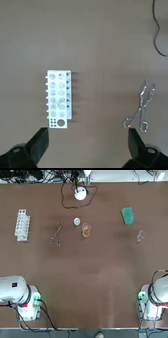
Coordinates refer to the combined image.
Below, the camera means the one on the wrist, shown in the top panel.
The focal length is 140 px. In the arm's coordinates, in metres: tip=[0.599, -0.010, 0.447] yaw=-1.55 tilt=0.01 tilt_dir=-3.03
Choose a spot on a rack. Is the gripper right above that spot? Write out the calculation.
Rack: pixel (58, 99)
Spot straight below the gripper: (96, 83)
Offset right in the picture ≈ -0.142 m
Offset up in the picture ≈ -0.049 m
Picture right, in the arm's axes = (cos(yaw), sin(yaw)) = (cos(-1.55), sin(-1.55)) = (0.021, -1.000)
Picture up, in the arm's axes = (-sin(yaw), cos(yaw)) = (1.000, 0.021)
Move = offset right × picture right + offset up × picture up = -0.142 × (0.021, -1.000) + (-0.049) × (1.000, 0.021) = (-0.052, 0.141) m
Goal = tip + move = (0.599, -0.010) + (-0.052, 0.141) = (0.547, 0.131) m
Distance to move = √((-0.052)² + 0.141²) = 0.150 m
Lined up (within 0.02 m)? 0.150 ≥ 0.02, so no
